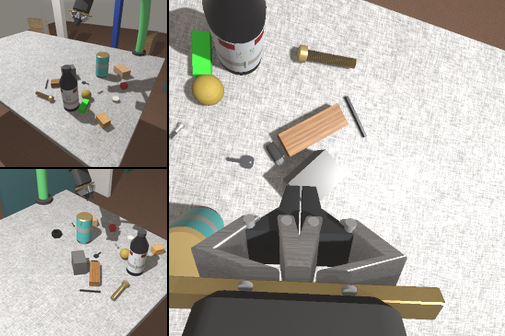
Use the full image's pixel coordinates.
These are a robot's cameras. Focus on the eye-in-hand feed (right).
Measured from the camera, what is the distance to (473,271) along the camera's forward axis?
1.677 ft

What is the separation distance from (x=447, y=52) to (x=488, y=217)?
0.997 feet

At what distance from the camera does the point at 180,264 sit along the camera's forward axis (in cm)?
24.3

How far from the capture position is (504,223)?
53.0cm

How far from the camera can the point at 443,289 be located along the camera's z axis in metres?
0.493

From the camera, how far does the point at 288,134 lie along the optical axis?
1.210 feet

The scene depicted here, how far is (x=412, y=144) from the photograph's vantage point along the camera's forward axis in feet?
1.522

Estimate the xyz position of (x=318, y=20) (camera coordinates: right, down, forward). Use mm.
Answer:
(-31, -237, 402)

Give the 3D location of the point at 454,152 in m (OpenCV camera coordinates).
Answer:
(0.200, -0.030, 0.491)

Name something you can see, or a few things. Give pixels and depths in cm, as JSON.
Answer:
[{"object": "bolt", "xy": [176, 130], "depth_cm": 33.3}, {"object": "block", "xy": [316, 173], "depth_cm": 34.9}, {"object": "ball", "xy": [208, 89], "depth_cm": 31.4}, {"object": "can", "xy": [179, 242], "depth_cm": 24.1}, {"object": "key", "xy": [243, 161], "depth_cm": 36.9}, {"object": "bottle", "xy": [234, 12], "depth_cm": 22.4}]

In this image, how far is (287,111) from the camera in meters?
0.391

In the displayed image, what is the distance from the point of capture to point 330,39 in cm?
41.0
